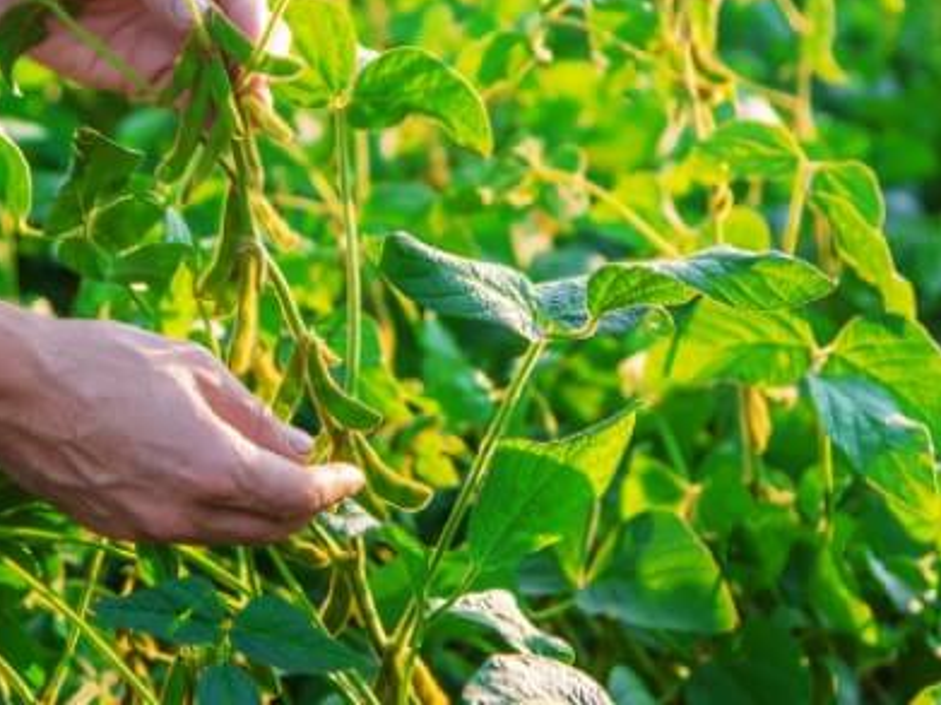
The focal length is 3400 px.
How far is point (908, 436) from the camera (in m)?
1.374
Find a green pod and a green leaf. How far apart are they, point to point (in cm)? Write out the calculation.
Green pod: at (246, 314), depth ≈ 136.2 cm
Green leaf: at (747, 277), depth ≈ 128.5 cm
Difference across the image ≈ 19.3 cm
Depth difference = 136.2 - 128.5 = 7.7 cm
Distance = sqrt(difference across the image^2 + depth difference^2) = sqrt(19.3^2 + 7.7^2) = 20.8 cm
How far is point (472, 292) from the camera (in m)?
1.261
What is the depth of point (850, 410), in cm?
139.1
